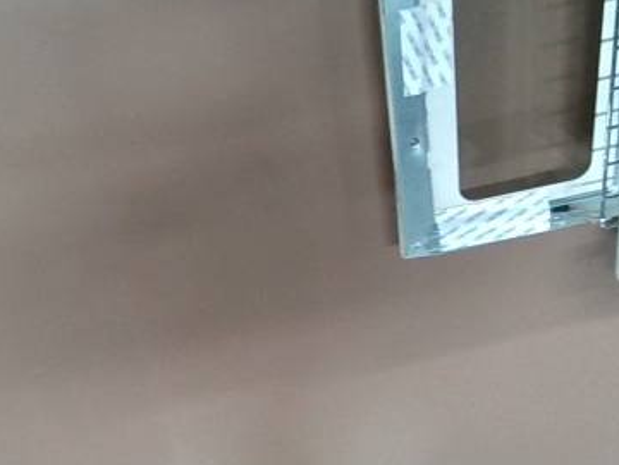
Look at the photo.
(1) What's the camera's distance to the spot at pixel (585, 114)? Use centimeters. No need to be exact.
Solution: Close to 49 cm.
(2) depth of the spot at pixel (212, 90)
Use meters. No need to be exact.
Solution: The spot at pixel (212, 90) sits about 0.42 m away.
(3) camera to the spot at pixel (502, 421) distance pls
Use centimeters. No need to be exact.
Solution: It's 61 cm away.
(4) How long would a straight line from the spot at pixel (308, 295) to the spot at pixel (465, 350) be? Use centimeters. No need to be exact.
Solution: It's about 15 cm.
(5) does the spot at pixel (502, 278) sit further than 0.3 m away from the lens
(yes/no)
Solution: yes
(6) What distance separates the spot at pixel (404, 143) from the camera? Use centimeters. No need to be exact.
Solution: 43 cm from the camera.
